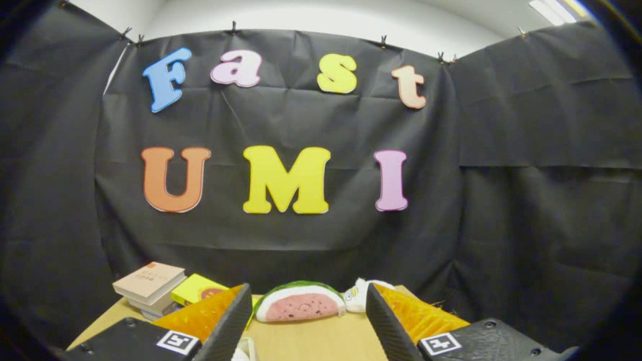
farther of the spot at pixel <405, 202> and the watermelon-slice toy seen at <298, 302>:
the spot at pixel <405, 202>
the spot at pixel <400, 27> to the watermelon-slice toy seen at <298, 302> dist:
179.7 cm
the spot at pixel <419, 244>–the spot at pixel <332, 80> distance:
101.7 cm
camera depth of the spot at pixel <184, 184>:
87.0 cm
